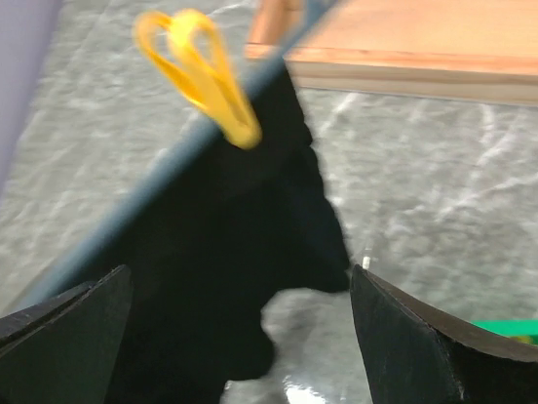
Suppose a cable pulls the yellow peg at pixel (x=201, y=73) and the underwear at pixel (x=216, y=254) toward the lens at the same speed. Does the yellow peg at pixel (x=201, y=73) arrive first?
Yes
Viewing this photo on a small screen that starts at the top and scrolls down, which of the yellow peg at pixel (x=201, y=73) or the underwear at pixel (x=216, y=254) comes into view last?
The underwear
